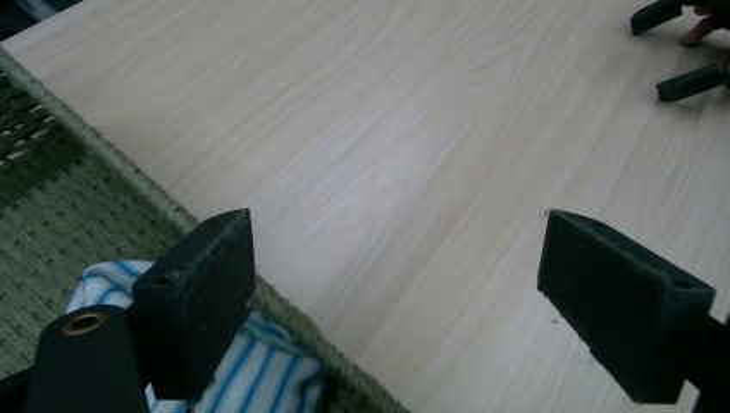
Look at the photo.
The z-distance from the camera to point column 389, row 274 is 253 millimeters.
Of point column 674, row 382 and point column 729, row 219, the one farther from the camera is point column 729, row 219.
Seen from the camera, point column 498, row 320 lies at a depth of 242 millimeters.
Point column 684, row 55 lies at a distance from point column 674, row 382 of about 445 millimeters.
